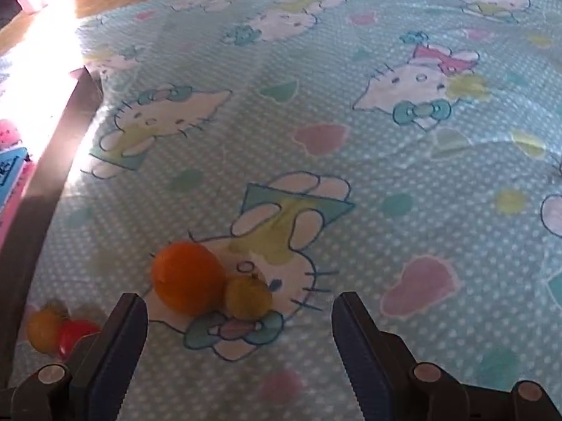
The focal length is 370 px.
For the orange at 187,276 to be centred across the width of the image, it must move to the right.
In the camera's frame, moving the small fruit at 246,296 to where the orange at 187,276 is takes 0.03 m to the left, 0.01 m up and 0.00 m back.
